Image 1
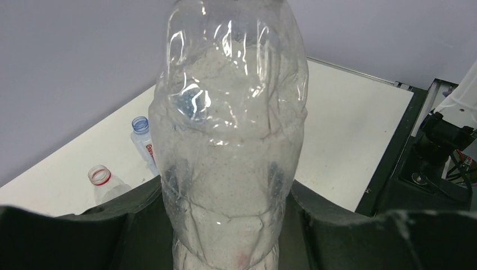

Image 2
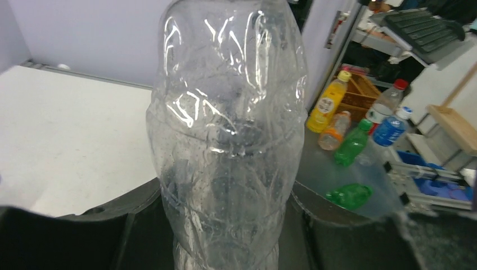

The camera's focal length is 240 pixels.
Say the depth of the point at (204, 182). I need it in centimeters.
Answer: 8.4 cm.
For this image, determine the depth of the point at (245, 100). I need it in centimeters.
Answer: 8.4 cm.
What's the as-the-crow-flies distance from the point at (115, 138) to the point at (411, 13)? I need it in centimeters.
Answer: 83.8 cm.
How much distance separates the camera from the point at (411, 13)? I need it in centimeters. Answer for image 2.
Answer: 61.6 cm.
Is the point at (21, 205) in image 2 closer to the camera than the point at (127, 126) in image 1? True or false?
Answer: True.
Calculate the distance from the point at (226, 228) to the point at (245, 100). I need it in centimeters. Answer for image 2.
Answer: 4.6 cm.
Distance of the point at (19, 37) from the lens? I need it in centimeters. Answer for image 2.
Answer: 80.6 cm.
